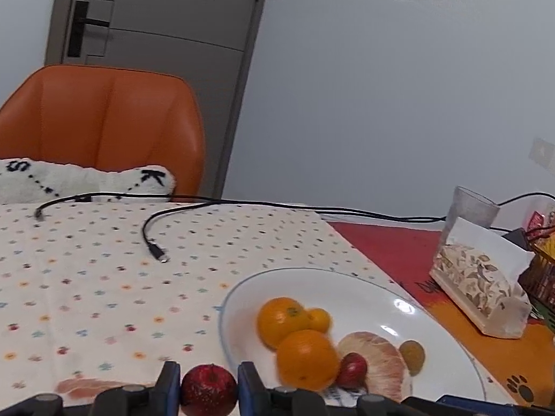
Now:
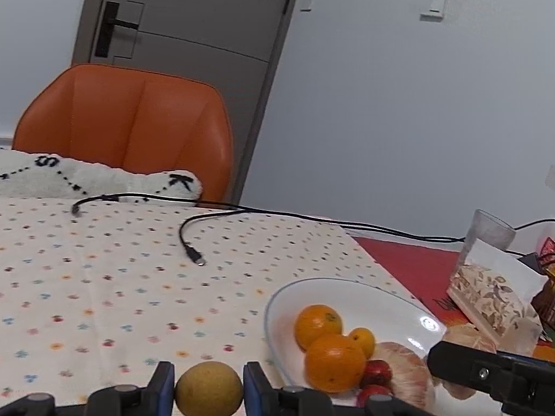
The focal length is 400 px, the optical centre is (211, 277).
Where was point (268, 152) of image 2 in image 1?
[248, 141]
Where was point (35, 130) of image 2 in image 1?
[5, 135]
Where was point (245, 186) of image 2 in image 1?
[226, 176]
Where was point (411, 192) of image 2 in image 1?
[393, 173]
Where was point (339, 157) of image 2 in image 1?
[318, 142]
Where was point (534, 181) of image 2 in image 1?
[518, 155]
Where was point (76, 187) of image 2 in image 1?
[48, 190]
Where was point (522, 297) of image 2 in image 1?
[508, 276]
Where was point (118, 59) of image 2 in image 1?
[91, 58]
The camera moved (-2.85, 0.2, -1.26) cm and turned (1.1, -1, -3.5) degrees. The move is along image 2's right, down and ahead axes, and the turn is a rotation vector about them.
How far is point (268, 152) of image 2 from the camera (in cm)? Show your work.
In image 1: (248, 141)
Lens distortion: too large to triangulate
Depth by eye ≈ 172.3 cm
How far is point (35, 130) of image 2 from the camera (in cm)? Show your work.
In image 1: (5, 135)
Lens distortion: too large to triangulate
Depth by eye ≈ 74.8 cm
